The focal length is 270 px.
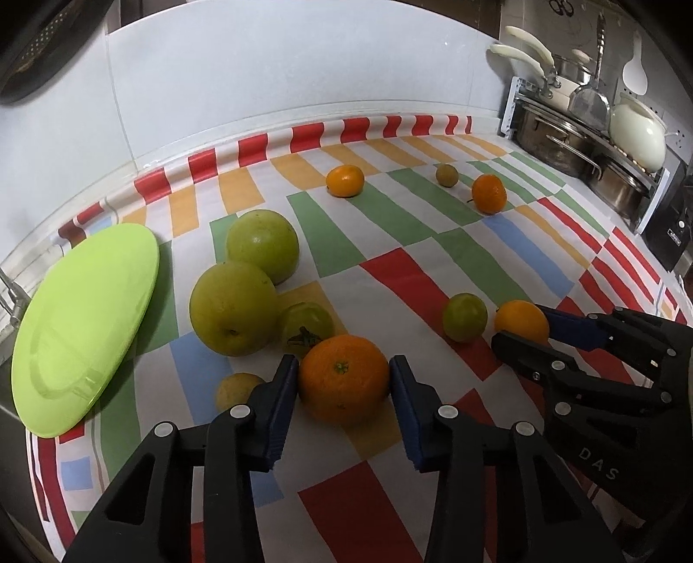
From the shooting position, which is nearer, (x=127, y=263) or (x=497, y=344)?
(x=497, y=344)

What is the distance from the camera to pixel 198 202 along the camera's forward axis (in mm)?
245

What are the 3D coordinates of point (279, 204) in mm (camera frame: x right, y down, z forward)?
(-60, -84, 234)

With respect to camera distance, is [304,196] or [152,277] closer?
[152,277]

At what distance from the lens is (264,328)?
0.122m

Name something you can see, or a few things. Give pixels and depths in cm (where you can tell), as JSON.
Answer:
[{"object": "lime-green plate", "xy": [82, 329]}, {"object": "green tomato", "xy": [306, 323], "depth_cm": 12.6}, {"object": "large orange", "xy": [344, 379], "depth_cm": 9.9}, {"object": "small yellow fruit", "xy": [236, 390], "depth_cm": 10.6}]

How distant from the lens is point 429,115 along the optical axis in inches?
14.29

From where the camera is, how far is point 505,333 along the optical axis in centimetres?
12.5

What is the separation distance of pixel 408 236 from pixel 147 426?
22.6cm

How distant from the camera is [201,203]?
0.796ft

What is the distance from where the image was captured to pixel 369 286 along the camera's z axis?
172 millimetres

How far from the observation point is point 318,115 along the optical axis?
0.308 metres

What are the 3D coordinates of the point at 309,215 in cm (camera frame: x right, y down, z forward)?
(-2.9, -6.8, 22.2)

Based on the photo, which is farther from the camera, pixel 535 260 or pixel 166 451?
pixel 535 260

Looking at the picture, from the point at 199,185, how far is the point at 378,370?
0.984ft

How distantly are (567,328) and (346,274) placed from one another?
0.148 metres

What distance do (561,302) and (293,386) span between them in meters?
0.209

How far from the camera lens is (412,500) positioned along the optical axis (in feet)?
0.303
